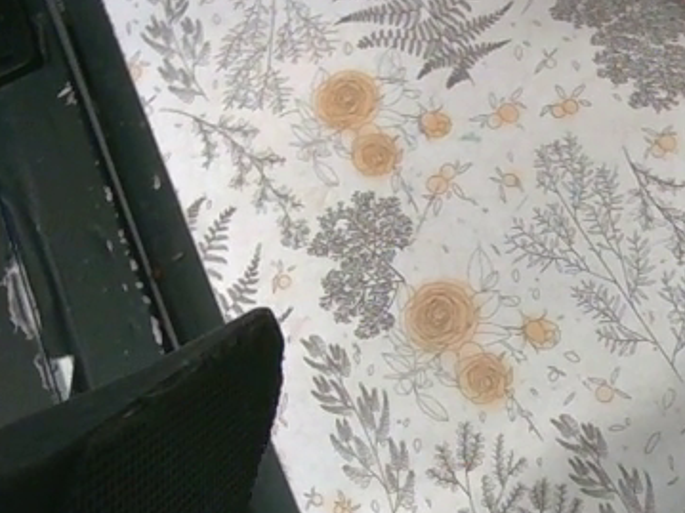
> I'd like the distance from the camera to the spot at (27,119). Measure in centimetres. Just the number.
55.6
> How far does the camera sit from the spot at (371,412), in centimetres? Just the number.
44.8
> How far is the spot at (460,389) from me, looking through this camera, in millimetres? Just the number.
439
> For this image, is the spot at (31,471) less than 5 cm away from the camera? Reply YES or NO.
NO
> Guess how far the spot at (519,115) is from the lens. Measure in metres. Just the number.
0.478
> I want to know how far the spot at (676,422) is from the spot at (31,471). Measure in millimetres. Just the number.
383
